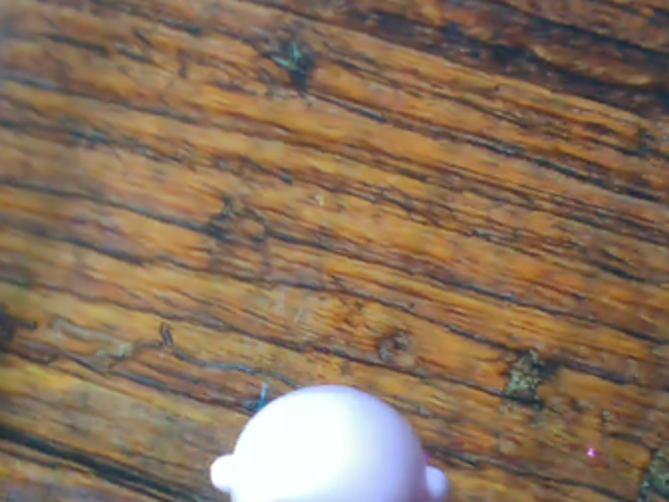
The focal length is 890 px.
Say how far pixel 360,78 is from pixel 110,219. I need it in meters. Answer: The direct distance between pixel 360,78 and pixel 110,219 works out to 0.127 meters.
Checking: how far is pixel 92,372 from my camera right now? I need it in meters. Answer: The image puts pixel 92,372 at a depth of 0.399 meters.
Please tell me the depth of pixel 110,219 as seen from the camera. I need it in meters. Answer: Looking through the camera, pixel 110,219 is about 0.398 meters away.
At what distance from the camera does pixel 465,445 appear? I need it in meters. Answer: The estimated depth of pixel 465,445 from the camera is 0.402 meters.
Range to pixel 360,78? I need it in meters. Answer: Pixel 360,78 is at a depth of 0.398 meters.
